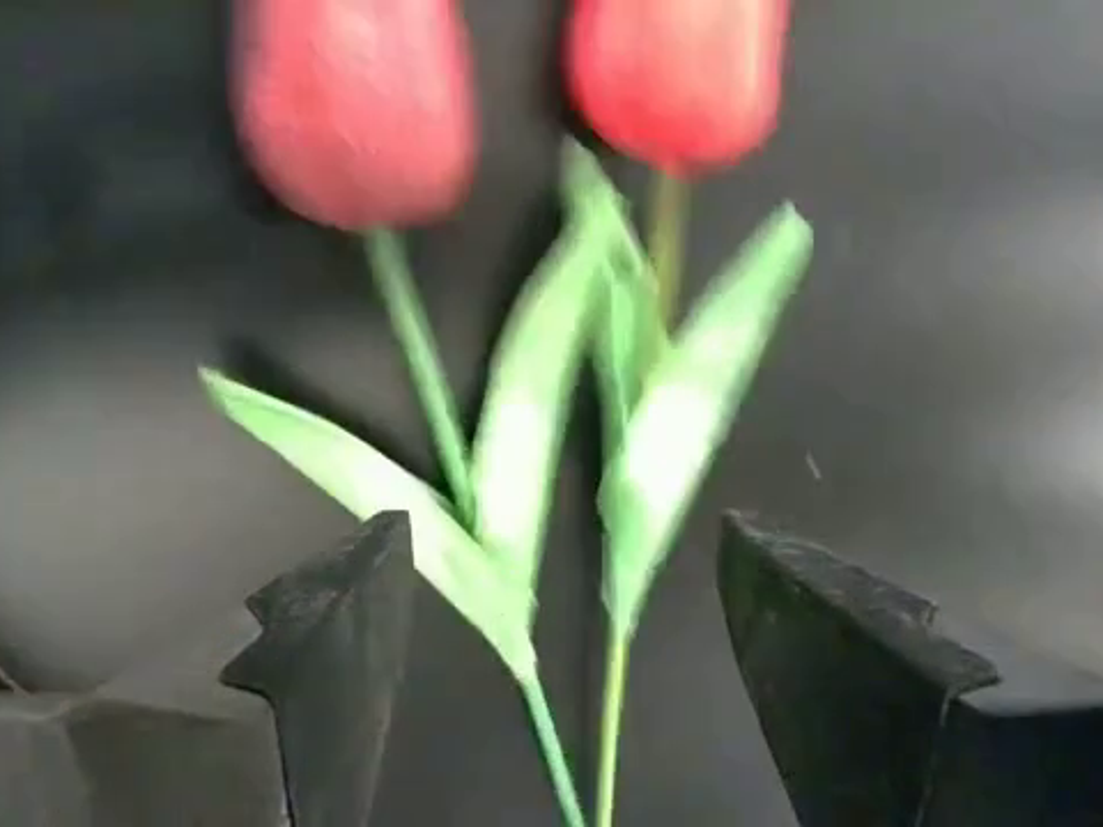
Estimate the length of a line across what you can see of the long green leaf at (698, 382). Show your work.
Actual size ≈ 10.4 cm
Endpoints: (607, 575), (782, 208)
Size in the image = sqrt((782 - 607)^2 + (575 - 208)^2) = 407 px
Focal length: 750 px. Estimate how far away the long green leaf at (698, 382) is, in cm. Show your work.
Depth = focal length * actual size / size in the image = 750 * 10.4 / 407 = 19.2 cm
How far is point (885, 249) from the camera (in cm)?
19.1
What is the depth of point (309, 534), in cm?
17.6
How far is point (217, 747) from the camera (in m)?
0.05
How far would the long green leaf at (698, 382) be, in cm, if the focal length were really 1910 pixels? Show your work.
Depth = focal length * actual size / size in the image = 1910 * 10.4 / 407 = 48.8 cm
